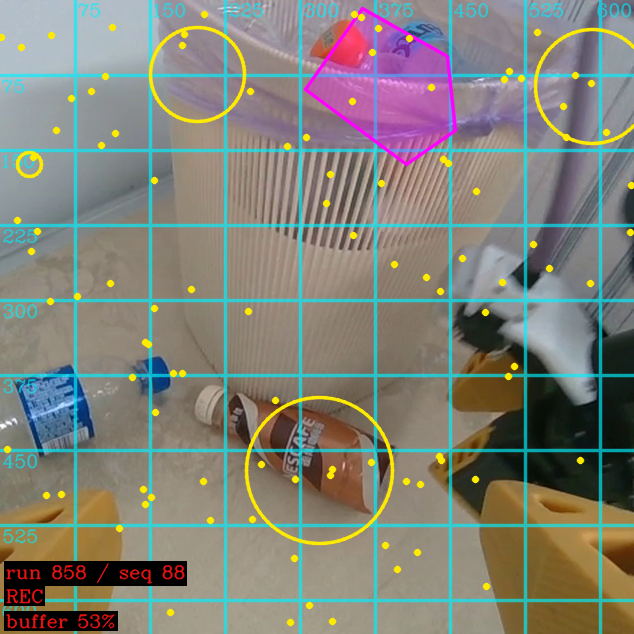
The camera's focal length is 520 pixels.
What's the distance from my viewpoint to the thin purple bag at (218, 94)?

Approx. 29.5 cm

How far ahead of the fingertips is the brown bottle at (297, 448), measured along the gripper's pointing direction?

Approx. 23.4 cm

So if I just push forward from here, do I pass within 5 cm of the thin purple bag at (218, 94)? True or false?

False

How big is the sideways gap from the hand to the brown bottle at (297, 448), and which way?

0.2 cm right

